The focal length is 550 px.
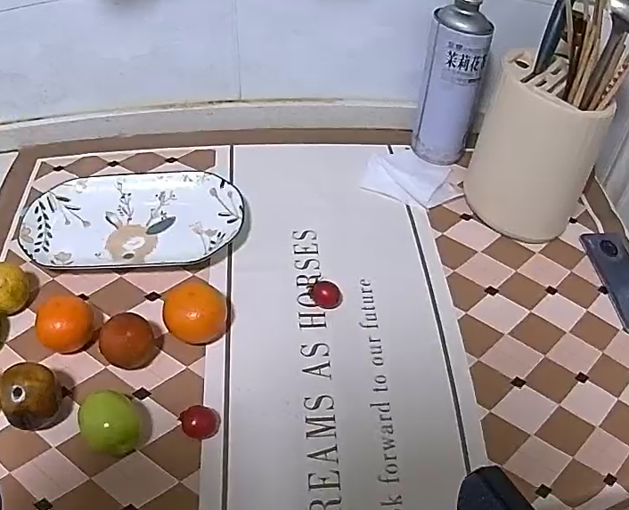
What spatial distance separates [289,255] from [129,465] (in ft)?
0.986

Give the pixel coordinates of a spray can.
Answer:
[452,78]

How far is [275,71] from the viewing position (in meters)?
0.751

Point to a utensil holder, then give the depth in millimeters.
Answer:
[536, 154], 598 millimeters

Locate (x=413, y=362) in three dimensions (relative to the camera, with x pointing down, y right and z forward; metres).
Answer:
(0.109, 0.104, 0.556)

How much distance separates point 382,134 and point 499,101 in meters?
0.239

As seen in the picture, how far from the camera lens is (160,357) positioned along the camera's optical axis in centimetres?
53.9

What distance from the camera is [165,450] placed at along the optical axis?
470 millimetres

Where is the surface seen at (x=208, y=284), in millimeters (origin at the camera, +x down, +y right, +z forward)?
(32, -118, 607)

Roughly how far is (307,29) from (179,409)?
0.513 meters

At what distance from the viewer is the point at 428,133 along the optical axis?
75.1 centimetres

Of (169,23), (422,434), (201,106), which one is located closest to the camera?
(422,434)

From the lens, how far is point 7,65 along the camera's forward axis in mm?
668

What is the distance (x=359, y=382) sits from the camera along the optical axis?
1.759ft

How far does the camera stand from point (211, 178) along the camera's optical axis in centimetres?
68.5

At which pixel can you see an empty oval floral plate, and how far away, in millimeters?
(133, 222), 655 millimeters

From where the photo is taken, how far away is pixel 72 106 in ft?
2.438

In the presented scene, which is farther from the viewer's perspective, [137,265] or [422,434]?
[137,265]

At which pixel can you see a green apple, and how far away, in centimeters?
(110, 421), 44.1 centimeters

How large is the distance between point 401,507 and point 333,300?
232 mm

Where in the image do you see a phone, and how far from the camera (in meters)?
(623, 280), 0.649 meters

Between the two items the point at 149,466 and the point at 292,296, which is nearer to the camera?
the point at 149,466
